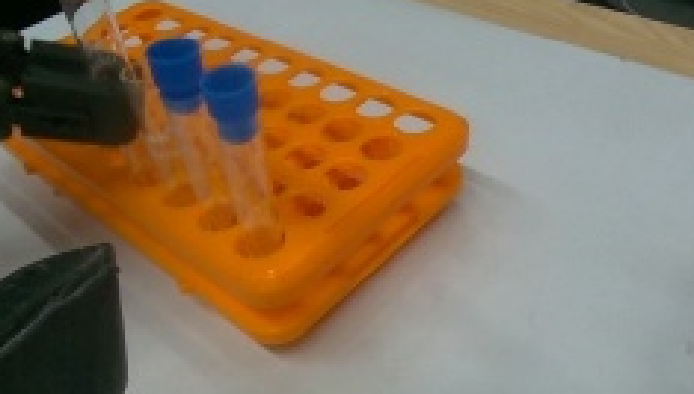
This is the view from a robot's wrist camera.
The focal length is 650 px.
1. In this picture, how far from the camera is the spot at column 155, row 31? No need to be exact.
Roughly 376 mm
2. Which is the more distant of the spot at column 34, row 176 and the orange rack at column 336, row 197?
The spot at column 34, row 176
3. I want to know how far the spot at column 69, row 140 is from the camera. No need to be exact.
Roughly 234 mm
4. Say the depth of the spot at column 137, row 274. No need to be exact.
Roughly 295 mm
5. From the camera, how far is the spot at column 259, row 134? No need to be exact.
Roughly 200 mm
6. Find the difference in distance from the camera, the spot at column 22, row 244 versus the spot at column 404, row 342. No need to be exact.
Roughly 71 mm
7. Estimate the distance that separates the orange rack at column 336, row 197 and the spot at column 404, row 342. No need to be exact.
Roughly 63 mm
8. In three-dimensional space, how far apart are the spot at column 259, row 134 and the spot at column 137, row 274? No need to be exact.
Roughly 130 mm
